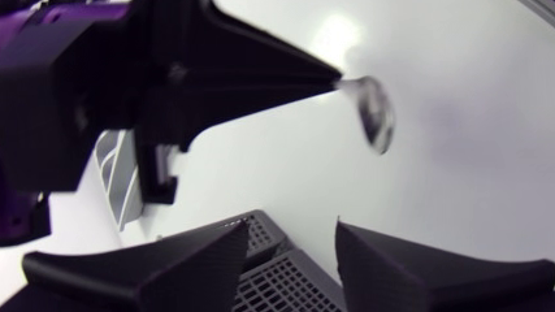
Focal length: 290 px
Prompt: Which sits in front relative to the camera, the spot at pixel 160,77 or the spot at pixel 229,142?
Response: the spot at pixel 160,77

Prompt: Which sits in front relative to the camera, the spot at pixel 118,194 or the spot at pixel 237,35?
Response: the spot at pixel 237,35

Prompt: Which sits in front relative to the camera, the spot at pixel 220,83 or the spot at pixel 274,235?
Response: the spot at pixel 220,83

